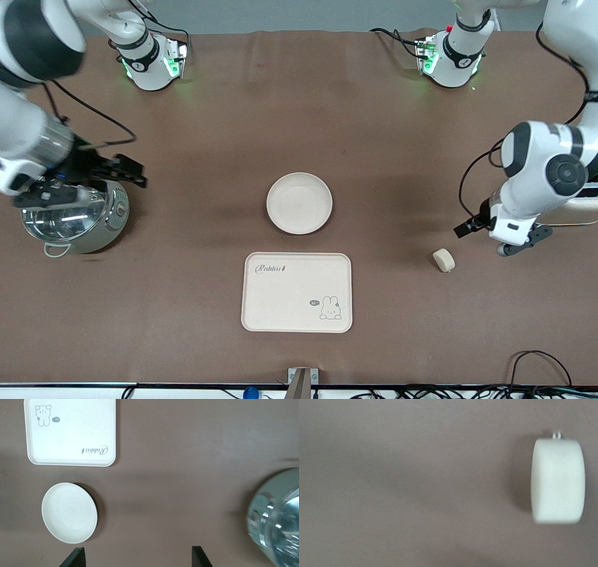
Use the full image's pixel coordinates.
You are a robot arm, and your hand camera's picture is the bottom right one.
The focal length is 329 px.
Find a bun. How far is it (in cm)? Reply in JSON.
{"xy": [558, 481], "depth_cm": 23.3}
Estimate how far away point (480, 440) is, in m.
0.26
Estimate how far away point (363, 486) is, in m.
0.27
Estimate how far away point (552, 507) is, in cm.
23.9
